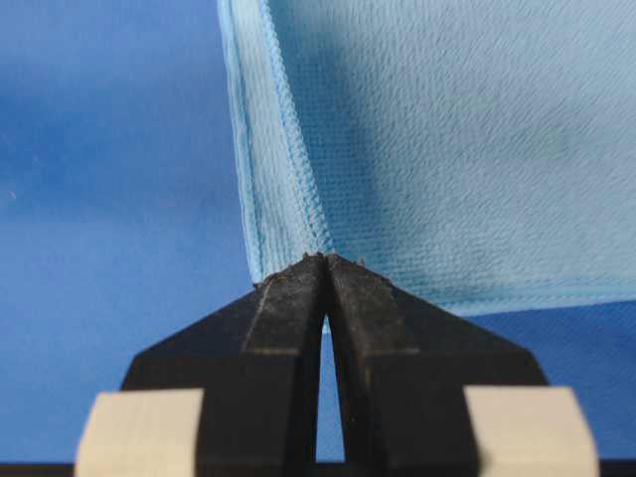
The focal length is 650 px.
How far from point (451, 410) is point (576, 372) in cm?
12.9

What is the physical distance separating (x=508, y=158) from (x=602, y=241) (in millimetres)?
37

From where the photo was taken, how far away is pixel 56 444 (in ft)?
0.729

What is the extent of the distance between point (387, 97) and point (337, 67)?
0.018 metres

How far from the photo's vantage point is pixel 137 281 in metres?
0.217

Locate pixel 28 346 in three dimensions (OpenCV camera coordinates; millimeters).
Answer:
(-100, 35, 226)

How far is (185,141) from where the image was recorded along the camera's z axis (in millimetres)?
213

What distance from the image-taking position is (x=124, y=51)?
21.9 centimetres

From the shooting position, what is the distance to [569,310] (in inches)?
7.54

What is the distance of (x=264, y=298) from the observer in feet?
0.375

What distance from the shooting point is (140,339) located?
0.709 feet

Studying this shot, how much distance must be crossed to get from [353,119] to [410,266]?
0.155 ft

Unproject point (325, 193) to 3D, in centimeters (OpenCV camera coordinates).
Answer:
(0.3, -1.6, 19.2)

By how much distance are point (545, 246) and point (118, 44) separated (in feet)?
0.505

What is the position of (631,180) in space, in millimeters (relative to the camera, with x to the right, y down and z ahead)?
(93, -20, 188)

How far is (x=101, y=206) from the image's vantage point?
22.0cm

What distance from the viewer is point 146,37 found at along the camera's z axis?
217 millimetres
